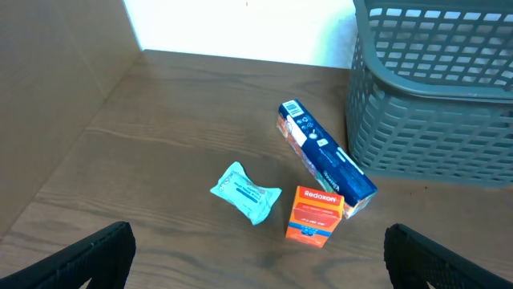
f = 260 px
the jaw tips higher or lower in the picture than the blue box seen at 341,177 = lower
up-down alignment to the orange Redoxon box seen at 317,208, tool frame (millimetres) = down 168
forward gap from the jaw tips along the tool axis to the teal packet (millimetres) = 323
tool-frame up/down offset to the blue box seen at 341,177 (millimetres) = down 189
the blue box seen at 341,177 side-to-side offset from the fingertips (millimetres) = right 150
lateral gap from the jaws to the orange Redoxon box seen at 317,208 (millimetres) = right 83
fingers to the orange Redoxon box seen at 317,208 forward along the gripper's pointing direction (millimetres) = 217
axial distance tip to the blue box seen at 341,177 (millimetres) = 326
